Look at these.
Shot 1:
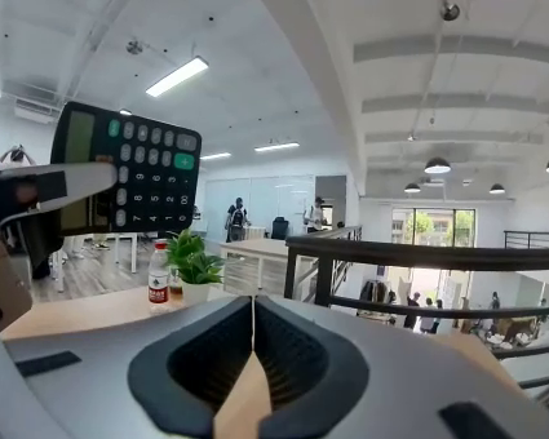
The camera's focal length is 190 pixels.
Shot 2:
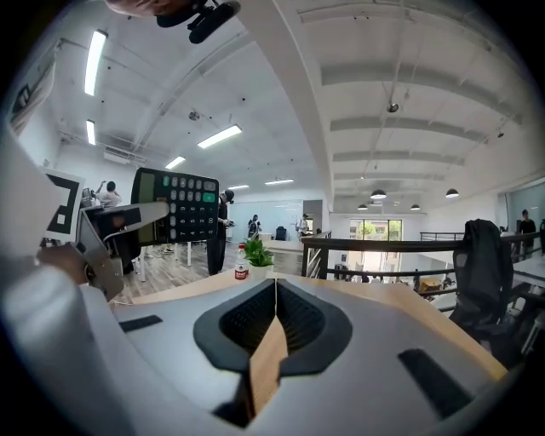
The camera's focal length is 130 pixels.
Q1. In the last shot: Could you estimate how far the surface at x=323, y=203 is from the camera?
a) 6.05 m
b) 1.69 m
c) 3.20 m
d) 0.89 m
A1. a

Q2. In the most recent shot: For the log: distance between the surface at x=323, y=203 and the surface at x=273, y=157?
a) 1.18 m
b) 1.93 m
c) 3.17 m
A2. c

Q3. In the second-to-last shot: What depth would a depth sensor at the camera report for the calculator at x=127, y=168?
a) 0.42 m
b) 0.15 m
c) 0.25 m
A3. b

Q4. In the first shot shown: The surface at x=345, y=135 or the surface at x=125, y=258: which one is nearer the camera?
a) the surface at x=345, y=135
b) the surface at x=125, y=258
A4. a

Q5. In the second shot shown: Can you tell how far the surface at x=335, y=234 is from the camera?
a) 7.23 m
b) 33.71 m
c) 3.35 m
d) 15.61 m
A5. a

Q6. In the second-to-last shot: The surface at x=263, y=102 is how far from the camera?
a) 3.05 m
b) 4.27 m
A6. b

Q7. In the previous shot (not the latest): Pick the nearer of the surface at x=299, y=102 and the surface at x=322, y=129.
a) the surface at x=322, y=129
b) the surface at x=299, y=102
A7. b

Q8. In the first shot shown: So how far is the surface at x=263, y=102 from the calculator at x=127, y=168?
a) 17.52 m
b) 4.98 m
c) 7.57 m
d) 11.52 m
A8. b

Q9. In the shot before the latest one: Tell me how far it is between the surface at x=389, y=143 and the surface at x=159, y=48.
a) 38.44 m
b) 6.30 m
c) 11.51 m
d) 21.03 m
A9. b

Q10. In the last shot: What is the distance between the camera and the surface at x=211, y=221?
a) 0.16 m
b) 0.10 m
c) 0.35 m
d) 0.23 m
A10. d

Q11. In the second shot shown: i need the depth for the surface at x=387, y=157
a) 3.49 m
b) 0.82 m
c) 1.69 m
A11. a

